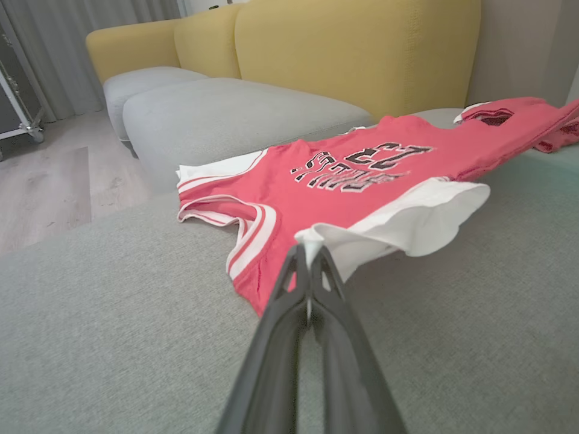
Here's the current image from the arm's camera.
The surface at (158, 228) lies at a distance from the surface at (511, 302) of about 34 centimeters.
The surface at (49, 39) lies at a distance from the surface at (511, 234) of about 371 centimeters.
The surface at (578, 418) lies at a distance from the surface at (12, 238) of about 154 centimeters.
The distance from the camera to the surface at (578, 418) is 14 centimeters.
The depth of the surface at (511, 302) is 20 centimeters.
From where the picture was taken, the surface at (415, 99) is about 79 centimeters away.
